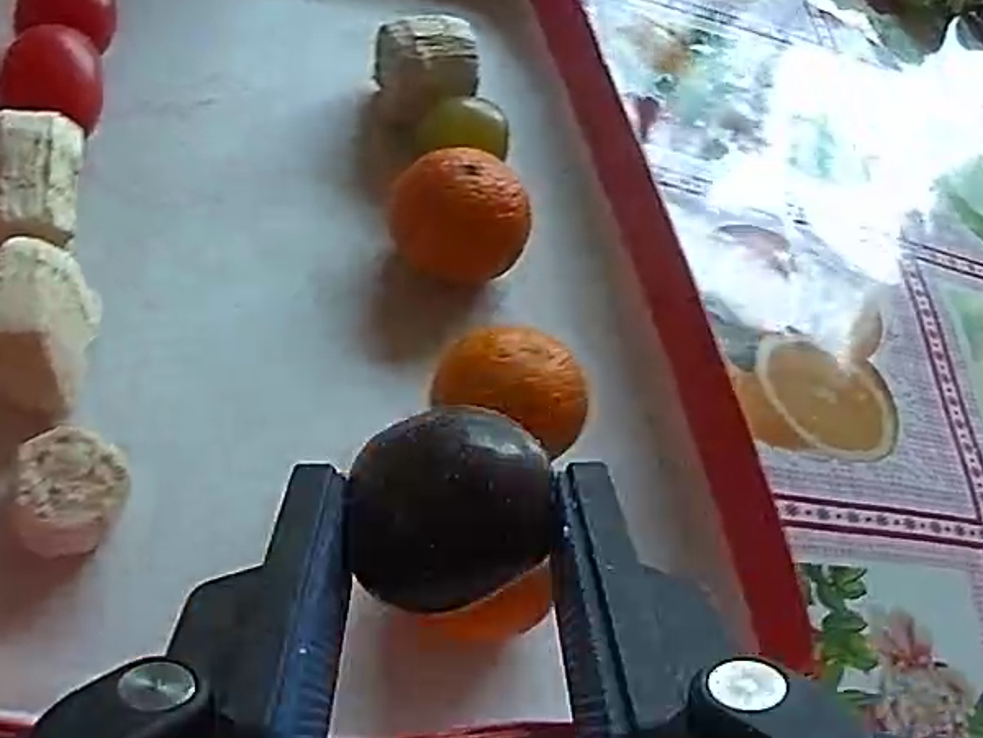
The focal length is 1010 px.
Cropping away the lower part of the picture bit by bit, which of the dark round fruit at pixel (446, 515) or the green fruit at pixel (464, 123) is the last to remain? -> the green fruit
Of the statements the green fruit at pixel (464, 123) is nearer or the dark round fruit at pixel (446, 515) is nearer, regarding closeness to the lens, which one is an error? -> the green fruit is nearer
